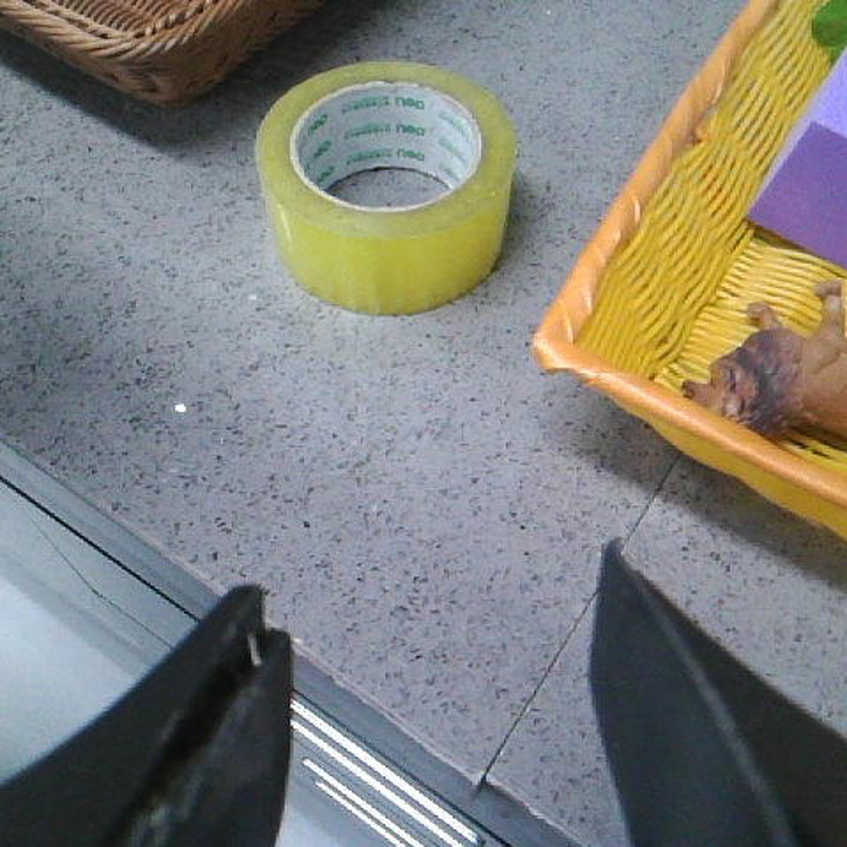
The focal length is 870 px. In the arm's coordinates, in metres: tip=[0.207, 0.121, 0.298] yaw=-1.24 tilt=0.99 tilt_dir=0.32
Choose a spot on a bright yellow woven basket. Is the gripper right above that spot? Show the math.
Bright yellow woven basket: at (655, 299)
Spot straight below the gripper: below the image
Gap right in the image ≈ 0.089 m
Gap up in the image ≈ 0.189 m
Image right, in the arm's axes = (cos(yaw), sin(yaw)) = (cos(-1.24), sin(-1.24)) = (0.325, -0.946)
Image up, in the arm's axes = (-sin(yaw), cos(yaw)) = (0.946, 0.325)
Move = gap right × image right + gap up × image up = 0.089 × (0.325, -0.946) + 0.189 × (0.946, 0.325) = (0.208, -0.023) m
Target = tip + move = (0.207, 0.121) + (0.208, -0.023) = (0.415, 0.098) m
Length of the move = √(0.208² + (-0.023)²) = 0.209 m
Lined up (within 0.02 m)? 0.209 ≥ 0.02, so no
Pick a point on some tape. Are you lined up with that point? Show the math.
Tape: at (366, 115)
Spot straight below the gripper: below the image
Gap right in the image ≈ -0.026 m
Gap up in the image ≈ 0.304 m
Image right, in the arm's axes = (cos(yaw), sin(yaw)) = (cos(-1.24), sin(-1.24)) = (0.325, -0.946)
Image up, in the arm's axes = (-sin(yaw), cos(yaw)) = (0.946, 0.325)
Move = gap right × image right + gap up × image up = -0.026 × (0.325, -0.946) + 0.304 × (0.946, 0.325) = (0.279, 0.123) m
Target = tip + move = (0.207, 0.121) + (0.279, 0.123) = (0.486, 0.244) m
Length of the move = √(0.279² + 0.123²) = 0.305 m
Lined up (within 0.02 m)? 0.305 ≥ 0.02, so no
